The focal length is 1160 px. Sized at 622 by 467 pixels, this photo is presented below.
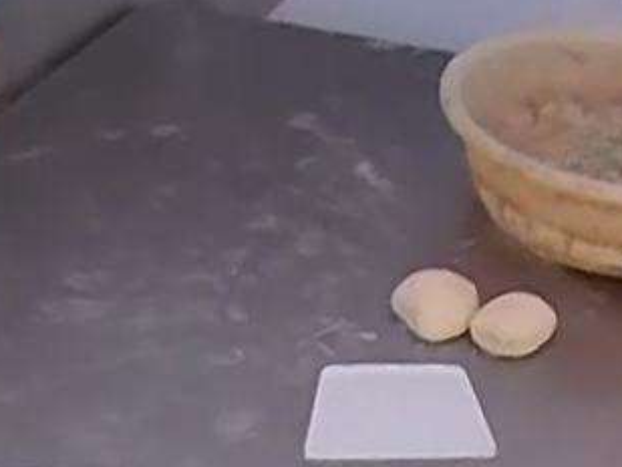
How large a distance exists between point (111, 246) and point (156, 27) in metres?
0.38

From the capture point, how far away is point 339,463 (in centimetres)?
78.4

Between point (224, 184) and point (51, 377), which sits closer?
point (51, 377)

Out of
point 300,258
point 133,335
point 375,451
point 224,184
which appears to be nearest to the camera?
point 375,451

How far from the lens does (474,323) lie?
0.89 meters

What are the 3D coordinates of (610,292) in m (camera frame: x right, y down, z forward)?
(0.251, 0.050, 0.956)

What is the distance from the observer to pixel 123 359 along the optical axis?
86.0cm

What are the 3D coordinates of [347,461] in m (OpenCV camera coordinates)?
(0.025, 0.155, 0.787)

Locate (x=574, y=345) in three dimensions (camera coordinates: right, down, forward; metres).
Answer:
(0.207, 0.088, 0.897)

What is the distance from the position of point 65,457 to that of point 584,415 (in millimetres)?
363

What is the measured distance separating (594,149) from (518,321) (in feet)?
1.04

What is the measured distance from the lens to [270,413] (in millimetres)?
828

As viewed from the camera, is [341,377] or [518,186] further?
[518,186]

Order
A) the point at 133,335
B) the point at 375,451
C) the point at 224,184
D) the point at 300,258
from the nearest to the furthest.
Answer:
the point at 375,451, the point at 133,335, the point at 300,258, the point at 224,184

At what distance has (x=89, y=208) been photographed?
1.02 m

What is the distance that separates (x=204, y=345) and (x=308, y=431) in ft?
0.40

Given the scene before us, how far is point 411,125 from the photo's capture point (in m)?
1.18

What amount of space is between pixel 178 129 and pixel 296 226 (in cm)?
20.8

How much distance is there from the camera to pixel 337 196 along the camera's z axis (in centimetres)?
107.7

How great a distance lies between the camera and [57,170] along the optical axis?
1.08 m

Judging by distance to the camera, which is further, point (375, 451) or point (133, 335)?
point (133, 335)

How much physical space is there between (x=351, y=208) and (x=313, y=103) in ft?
0.65

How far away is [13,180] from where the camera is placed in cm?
107.2
